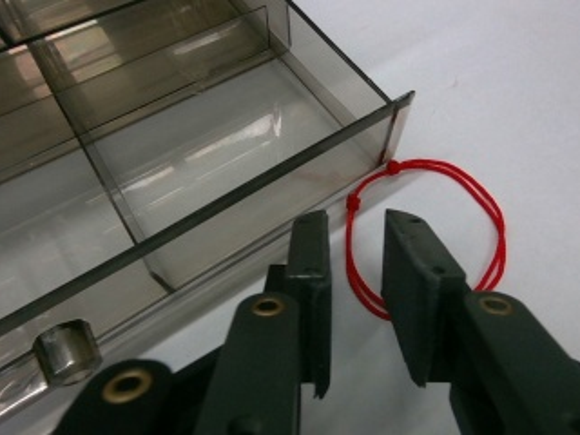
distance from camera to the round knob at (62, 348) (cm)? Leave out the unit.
8.8

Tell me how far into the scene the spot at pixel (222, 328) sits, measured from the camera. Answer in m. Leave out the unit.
0.108

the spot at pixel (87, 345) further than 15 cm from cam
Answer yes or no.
no

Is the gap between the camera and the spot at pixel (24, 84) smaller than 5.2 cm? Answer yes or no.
no

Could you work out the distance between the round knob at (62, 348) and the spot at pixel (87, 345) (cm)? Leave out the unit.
0.5

